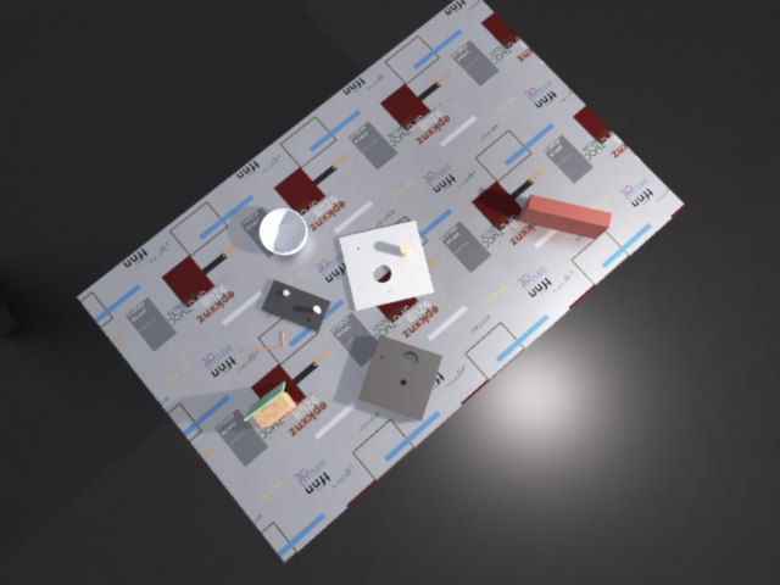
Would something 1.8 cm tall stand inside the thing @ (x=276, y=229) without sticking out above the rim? Yes
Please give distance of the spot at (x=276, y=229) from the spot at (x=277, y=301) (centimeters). 14.4 cm
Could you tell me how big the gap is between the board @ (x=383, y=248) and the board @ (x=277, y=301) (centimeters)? 4.2 cm
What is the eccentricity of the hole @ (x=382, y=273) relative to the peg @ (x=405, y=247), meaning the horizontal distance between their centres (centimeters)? 6.0 cm
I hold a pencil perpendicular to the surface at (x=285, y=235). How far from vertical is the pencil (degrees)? 0°
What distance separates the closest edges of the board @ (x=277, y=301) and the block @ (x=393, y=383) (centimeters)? 11.2 cm
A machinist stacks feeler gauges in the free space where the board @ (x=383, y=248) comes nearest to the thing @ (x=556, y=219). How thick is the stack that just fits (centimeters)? 19.8 cm
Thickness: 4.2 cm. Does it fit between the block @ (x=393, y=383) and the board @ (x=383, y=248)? Yes
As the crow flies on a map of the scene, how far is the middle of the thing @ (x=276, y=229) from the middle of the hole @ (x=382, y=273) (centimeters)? 20.1 cm
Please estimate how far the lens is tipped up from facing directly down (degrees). 11°
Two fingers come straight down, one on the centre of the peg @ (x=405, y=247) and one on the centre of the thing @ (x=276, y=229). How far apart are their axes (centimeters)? 23.4 cm
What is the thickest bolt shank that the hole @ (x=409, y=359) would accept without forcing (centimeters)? 2.9 cm
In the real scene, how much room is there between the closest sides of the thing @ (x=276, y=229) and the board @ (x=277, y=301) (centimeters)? 4.9 cm
